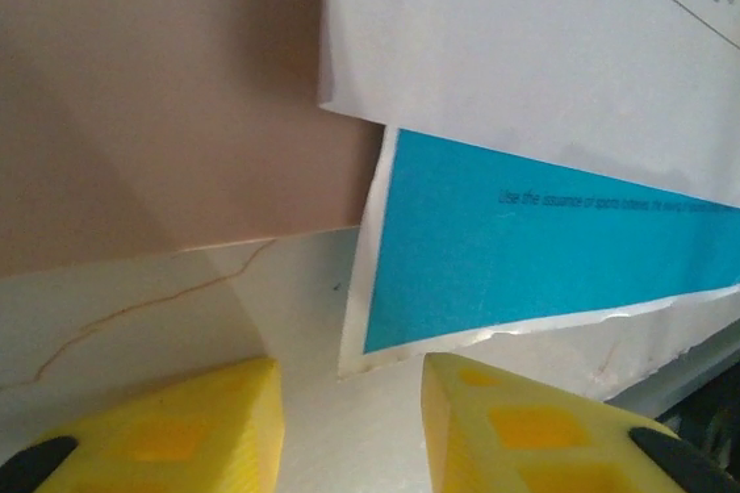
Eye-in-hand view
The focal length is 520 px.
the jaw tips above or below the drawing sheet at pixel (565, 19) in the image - Below.
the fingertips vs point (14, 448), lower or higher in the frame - Higher.
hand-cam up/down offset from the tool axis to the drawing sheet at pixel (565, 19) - 5.7 cm up.
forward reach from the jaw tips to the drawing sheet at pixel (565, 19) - 3.8 cm.
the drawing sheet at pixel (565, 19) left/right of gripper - Right.
